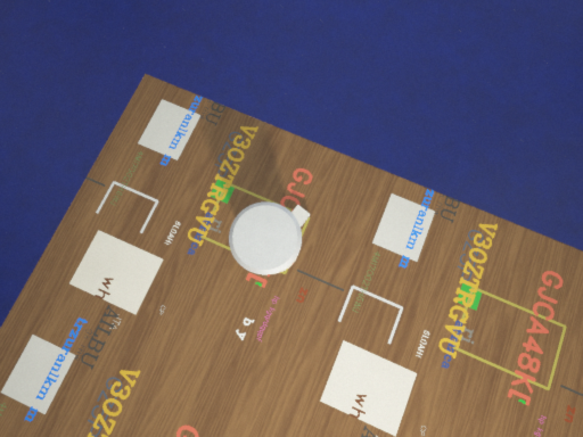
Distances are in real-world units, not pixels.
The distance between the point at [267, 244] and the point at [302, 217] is 5 inches.
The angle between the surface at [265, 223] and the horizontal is 0°.
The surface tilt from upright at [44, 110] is 90°.
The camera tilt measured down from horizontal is 80°.
